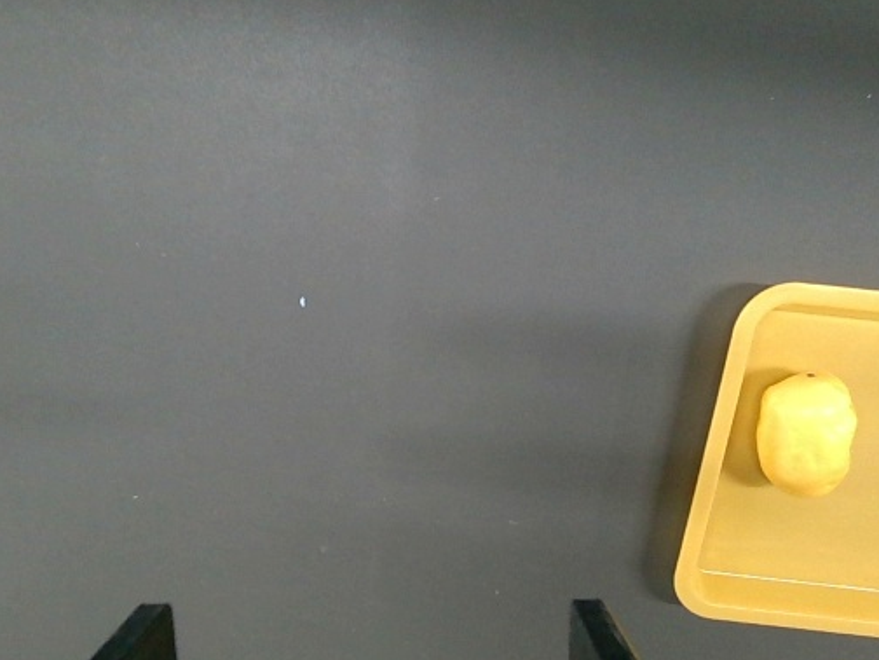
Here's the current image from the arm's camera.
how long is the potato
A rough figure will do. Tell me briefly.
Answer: I'd guess 8 centimetres.
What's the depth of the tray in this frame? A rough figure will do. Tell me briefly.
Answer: Somewhere near 51 centimetres.
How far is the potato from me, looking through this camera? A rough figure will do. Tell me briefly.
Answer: About 45 centimetres from the camera.
